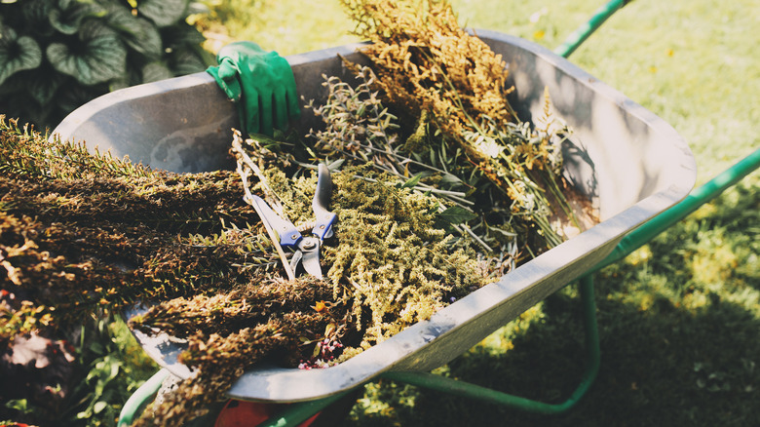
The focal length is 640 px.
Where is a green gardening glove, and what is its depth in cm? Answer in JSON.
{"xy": [257, 86], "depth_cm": 98.2}
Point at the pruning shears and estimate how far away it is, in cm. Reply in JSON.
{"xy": [295, 233], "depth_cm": 83.6}
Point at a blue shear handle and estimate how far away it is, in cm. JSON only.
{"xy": [323, 204], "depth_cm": 89.3}
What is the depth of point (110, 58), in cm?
130.1
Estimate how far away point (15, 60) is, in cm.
122.3
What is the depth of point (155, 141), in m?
0.96
